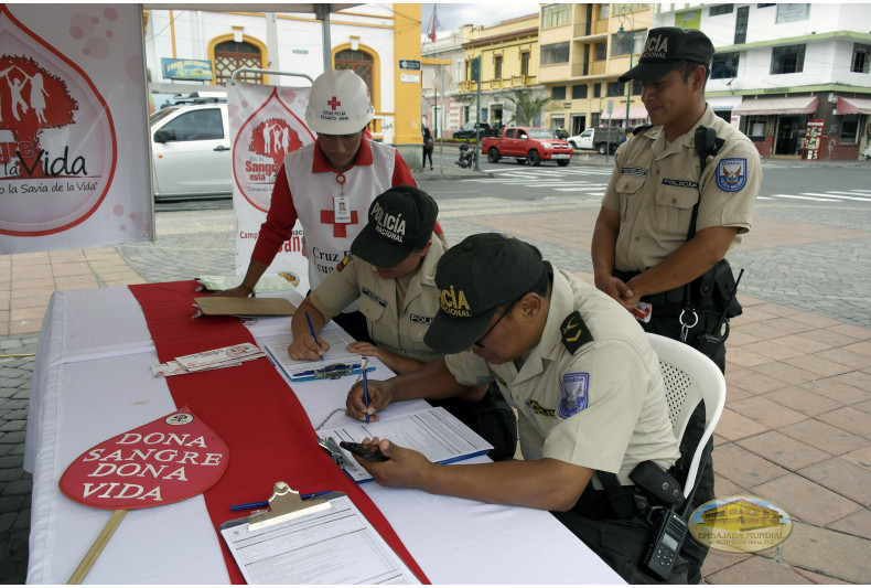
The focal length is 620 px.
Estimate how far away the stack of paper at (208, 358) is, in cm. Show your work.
Edges: (153, 372), (262, 349)
Actual size across the view ≈ 32.6 cm
Apparent size = sqrt((262 - 153)^2 + (372 - 349)^2) = 111 px
Depth = focal length * actual size / apparent size = 620 * 32.6 / 111 = 182.1 cm
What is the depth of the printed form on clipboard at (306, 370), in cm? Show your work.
Edges: (274, 364), (359, 356)
Actual size across the view ≈ 25.9 cm
Apparent size = sqrt((359 - 274)^2 + (364 - 356)^2) = 85 px
Depth = focal length * actual size / apparent size = 620 * 25.9 / 85 = 188.9 cm
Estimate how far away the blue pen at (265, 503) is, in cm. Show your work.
Edges: (229, 507), (331, 492)
Actual size across the view ≈ 18.2 cm
Apparent size = sqrt((331 - 229)^2 + (507 - 492)^2) = 103 px
Depth = focal length * actual size / apparent size = 620 * 18.2 / 103 = 109.6 cm
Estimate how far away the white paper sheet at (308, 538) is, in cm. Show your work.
Edges: (220, 527), (420, 583)
Actual size across the view ≈ 32.8 cm
Apparent size = sqrt((420 - 220)^2 + (583 - 527)^2) = 208 px
Depth = focal length * actual size / apparent size = 620 * 32.8 / 208 = 97.8 cm
